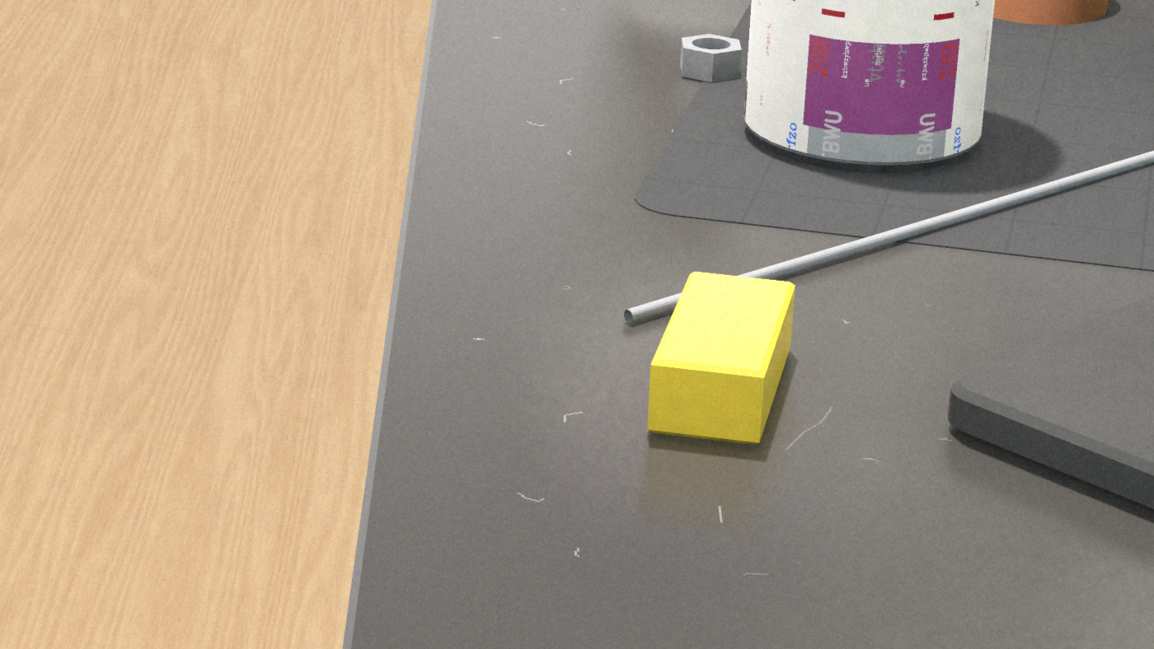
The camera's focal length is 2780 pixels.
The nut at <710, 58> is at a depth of 91.5 cm.
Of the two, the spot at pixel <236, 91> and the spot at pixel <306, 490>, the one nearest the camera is the spot at pixel <306, 490>.
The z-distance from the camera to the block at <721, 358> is 66.0 cm.
